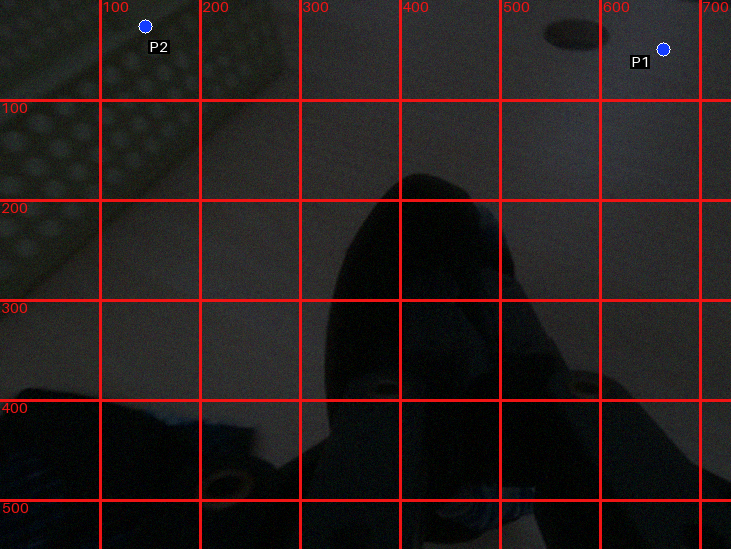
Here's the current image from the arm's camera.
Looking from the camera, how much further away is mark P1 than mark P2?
6.6 centimeters
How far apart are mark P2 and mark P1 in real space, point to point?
34.3 centimeters
